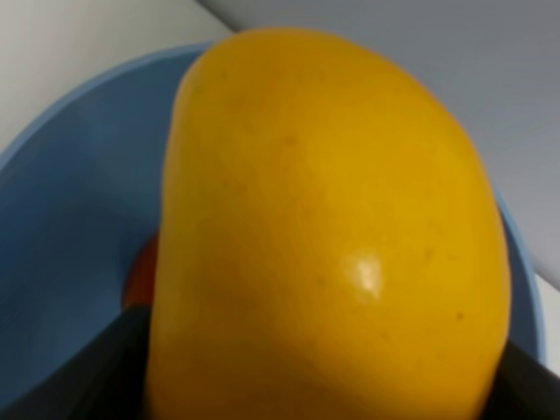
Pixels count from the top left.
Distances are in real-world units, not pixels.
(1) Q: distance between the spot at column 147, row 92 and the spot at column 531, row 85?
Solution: 17 centimetres
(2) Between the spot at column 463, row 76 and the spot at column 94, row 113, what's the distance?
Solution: 18 centimetres
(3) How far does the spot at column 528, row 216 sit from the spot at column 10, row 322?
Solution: 25 centimetres
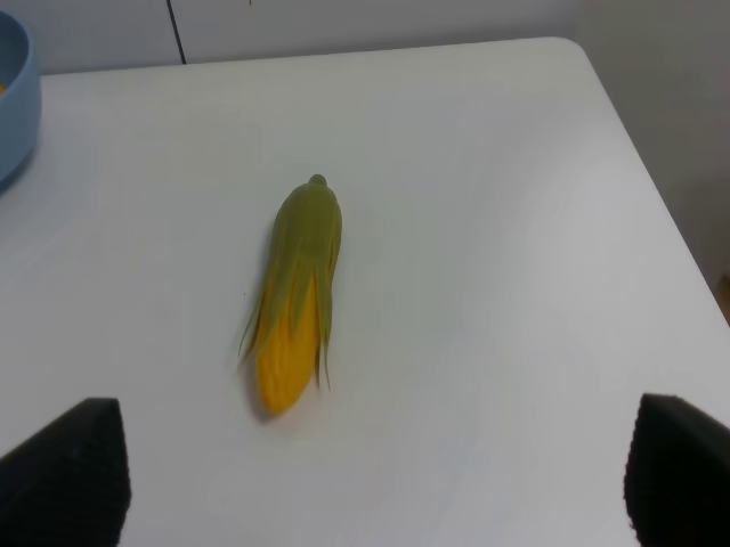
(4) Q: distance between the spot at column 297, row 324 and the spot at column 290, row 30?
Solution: 36 centimetres
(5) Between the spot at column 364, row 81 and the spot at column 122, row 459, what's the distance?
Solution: 59 centimetres
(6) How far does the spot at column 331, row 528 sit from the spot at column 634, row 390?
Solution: 21 centimetres
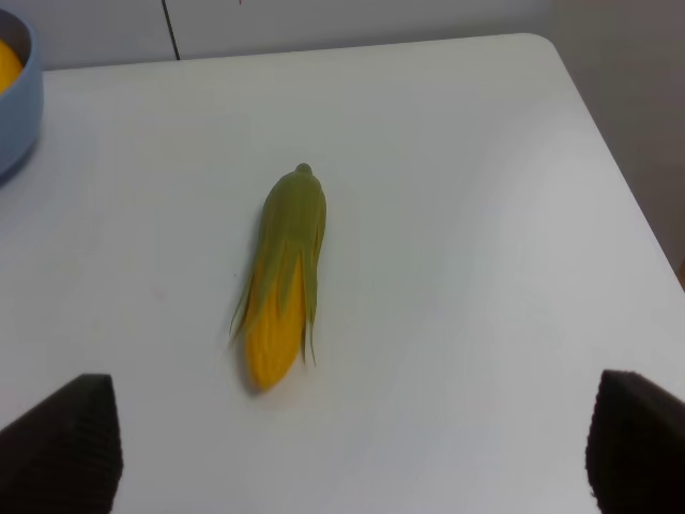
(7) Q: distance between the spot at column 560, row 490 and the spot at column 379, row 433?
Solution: 11 centimetres
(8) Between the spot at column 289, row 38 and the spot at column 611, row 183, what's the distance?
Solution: 35 centimetres
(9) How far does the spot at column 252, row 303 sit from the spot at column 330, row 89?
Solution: 29 centimetres
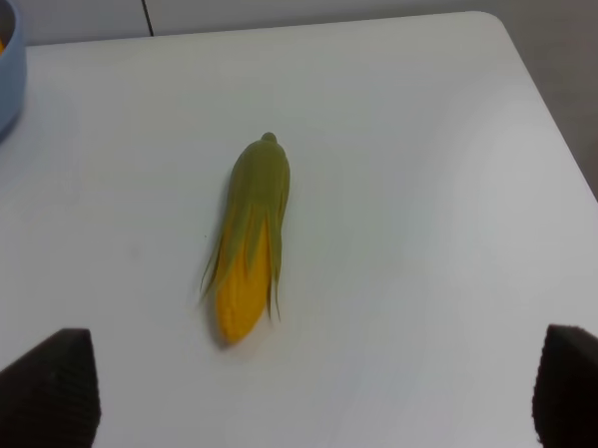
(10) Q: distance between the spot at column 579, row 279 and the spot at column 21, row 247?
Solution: 44 centimetres
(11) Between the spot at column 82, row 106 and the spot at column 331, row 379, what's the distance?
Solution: 38 centimetres
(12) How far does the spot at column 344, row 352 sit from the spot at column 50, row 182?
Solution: 31 centimetres
